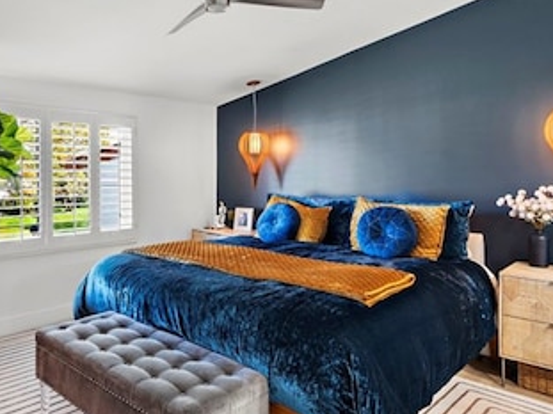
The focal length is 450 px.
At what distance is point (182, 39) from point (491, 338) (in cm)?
312

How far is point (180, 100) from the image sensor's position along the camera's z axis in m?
5.07

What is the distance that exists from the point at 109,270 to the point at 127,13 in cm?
175

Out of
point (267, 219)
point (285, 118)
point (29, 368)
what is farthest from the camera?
point (285, 118)

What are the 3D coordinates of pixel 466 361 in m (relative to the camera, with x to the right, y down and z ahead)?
(1.06, 0.88, 2.89)

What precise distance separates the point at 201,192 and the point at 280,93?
1.51m

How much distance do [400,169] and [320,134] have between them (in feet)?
3.05

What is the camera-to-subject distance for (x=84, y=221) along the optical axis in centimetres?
420

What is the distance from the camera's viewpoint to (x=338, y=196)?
4654 mm

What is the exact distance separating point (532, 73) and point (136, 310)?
10.8 ft

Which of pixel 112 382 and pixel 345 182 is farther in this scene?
pixel 345 182

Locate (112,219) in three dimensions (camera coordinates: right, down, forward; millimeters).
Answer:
(-1702, 120, 4465)

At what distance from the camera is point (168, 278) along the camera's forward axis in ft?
8.82

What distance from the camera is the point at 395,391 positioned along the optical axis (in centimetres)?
204

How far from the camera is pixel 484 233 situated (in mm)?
3850

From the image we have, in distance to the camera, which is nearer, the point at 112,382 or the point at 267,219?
the point at 112,382

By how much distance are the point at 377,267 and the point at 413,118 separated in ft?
5.73

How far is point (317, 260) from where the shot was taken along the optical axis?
3240 mm

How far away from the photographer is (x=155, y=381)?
1930 millimetres

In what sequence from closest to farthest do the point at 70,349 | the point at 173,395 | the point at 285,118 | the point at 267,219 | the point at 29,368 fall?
the point at 173,395 < the point at 70,349 < the point at 29,368 < the point at 267,219 < the point at 285,118

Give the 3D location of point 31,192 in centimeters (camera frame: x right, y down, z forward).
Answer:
(-221, -13, 377)

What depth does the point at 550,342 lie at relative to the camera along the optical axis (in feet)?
10.2

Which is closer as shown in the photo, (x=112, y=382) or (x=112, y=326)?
(x=112, y=382)
